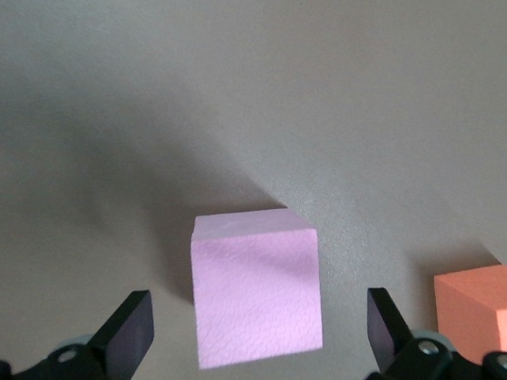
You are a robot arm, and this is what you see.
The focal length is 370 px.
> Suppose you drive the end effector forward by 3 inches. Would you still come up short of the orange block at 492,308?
No.
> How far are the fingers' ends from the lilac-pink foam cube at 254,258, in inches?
0.6 inches.
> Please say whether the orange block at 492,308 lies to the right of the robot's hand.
Yes.
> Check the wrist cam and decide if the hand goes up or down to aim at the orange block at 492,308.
Down.
